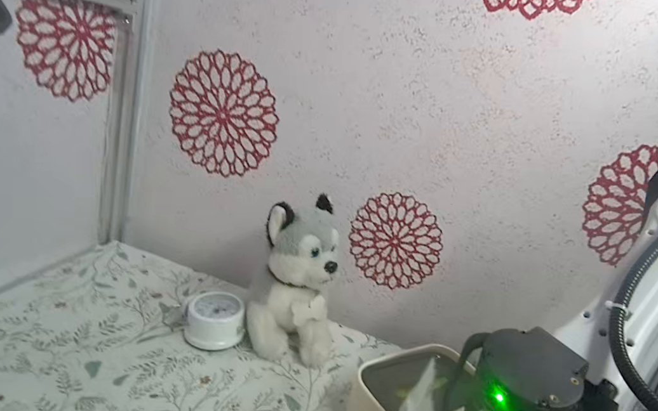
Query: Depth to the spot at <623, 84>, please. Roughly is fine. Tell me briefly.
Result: Approximately 58 centimeters.
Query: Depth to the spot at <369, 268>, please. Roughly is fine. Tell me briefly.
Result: Approximately 77 centimeters.
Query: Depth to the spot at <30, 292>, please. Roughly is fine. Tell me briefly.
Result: Approximately 70 centimeters.
